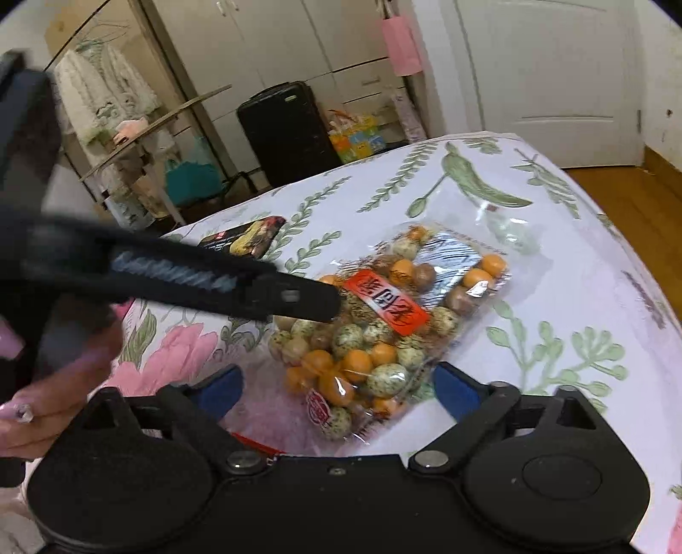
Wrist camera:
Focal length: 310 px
> If you measured from the camera, how much farther would the spot at column 141, row 226 be than the spot at column 357, row 238 (inches)? Tell me briefly.
Depth difference is 53.1 in.
> Is the spot at column 323, row 270 more distant from the camera than 6 in?
Yes.
> I'd like the distance from the camera to the spot at column 420, row 339. Use inches. Tell me briefly.
Depth: 5.8 in.
> What's the z-distance of the spot at column 352, row 376 from the camera (inches)? Tell me briefly.
It's roughly 5.8 in from the lens.
> Tell me the distance from the camera to the spot at column 522, row 216. Use inches. Tell me briefly.
About 8.1 in from the camera.
> What depth would a depth sensor at the camera report for the spot at column 501, row 386 (inches)? Tell me briefly.
Maybe 3.6 in.
